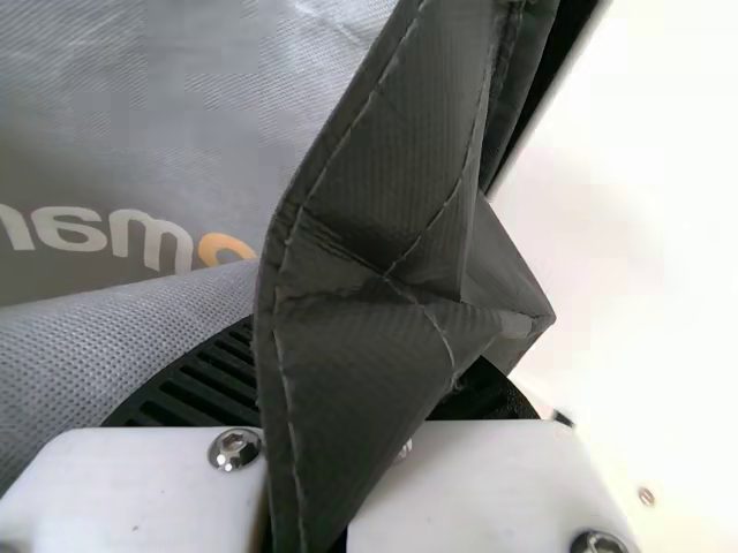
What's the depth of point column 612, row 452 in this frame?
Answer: The estimated depth of point column 612, row 452 from the camera is 0.410 m.
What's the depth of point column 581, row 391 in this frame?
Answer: The estimated depth of point column 581, row 391 from the camera is 0.387 m.
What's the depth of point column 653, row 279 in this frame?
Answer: The estimated depth of point column 653, row 279 from the camera is 0.285 m.
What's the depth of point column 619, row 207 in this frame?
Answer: The estimated depth of point column 619, row 207 from the camera is 0.270 m.
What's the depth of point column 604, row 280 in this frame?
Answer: The estimated depth of point column 604, row 280 from the camera is 0.306 m.
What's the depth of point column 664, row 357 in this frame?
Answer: The estimated depth of point column 664, row 357 from the camera is 0.318 m.
